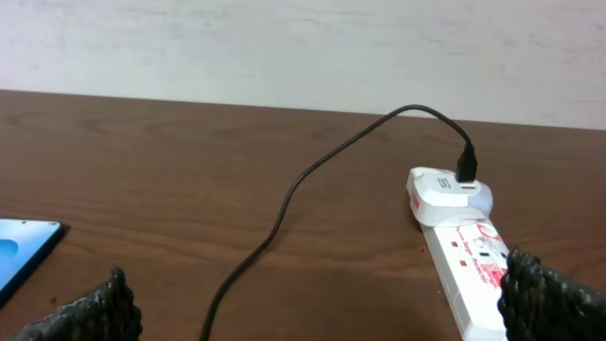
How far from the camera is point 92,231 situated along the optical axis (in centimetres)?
34.8

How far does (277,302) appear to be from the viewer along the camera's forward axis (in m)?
0.291

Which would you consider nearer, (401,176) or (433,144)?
(401,176)

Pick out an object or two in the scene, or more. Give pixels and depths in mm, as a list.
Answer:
- white adapter block (449, 195): 326 mm

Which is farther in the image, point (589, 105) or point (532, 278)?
point (589, 105)

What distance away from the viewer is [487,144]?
1.777ft

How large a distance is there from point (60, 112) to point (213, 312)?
453 millimetres

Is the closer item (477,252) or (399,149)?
(477,252)

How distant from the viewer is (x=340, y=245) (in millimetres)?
348

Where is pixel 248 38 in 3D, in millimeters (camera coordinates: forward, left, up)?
(564, 83, 202)

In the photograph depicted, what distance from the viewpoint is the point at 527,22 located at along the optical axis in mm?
530

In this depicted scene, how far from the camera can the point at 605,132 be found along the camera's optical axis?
605mm

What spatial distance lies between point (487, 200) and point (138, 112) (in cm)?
49.9

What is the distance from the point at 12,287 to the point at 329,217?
10.77 inches

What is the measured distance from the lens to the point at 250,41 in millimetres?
566

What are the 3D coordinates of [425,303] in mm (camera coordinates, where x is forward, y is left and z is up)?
(297, -99, -107)

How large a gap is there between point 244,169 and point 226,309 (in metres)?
0.200

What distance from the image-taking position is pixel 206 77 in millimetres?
599
